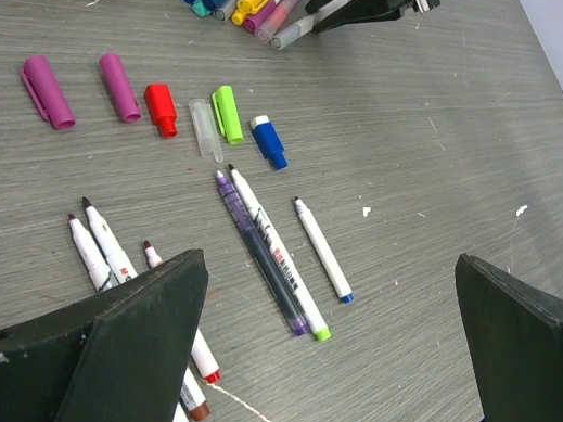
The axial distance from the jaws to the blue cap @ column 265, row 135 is 6.1 in.
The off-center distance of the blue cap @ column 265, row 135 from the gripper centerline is 2.0 in left.
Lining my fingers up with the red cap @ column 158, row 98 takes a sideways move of 4.3 in left.
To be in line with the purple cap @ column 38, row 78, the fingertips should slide 6.4 in left.
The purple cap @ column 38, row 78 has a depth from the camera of 9.1 in.
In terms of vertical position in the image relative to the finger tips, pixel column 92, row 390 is further down.
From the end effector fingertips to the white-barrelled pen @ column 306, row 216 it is 6.3 in.
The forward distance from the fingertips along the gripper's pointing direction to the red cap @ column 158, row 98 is 5.6 in.
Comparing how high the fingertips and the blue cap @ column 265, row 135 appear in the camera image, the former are lower.
